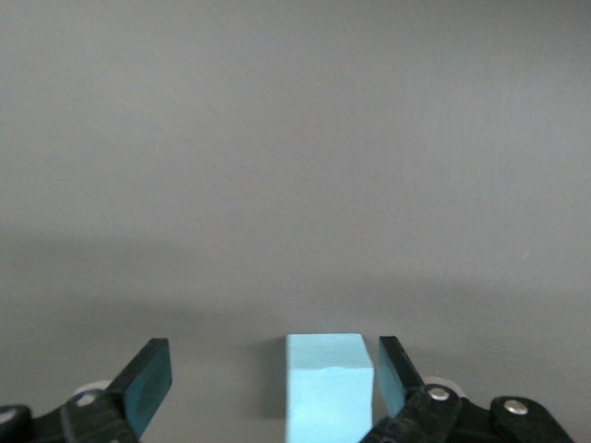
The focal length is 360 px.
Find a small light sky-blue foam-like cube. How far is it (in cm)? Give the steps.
Position in the image: (328, 386)
Edges: (286, 388), (372, 388)
Size in the image = 372 − 286 = 86 px
Physical size ≈ 6.2 cm
Depth = focal length × physical size ÷ size in the image = 360 × 6.2 ÷ 86 = 26.0 cm
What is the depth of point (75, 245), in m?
0.292
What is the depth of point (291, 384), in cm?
25.7
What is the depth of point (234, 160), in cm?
28.5
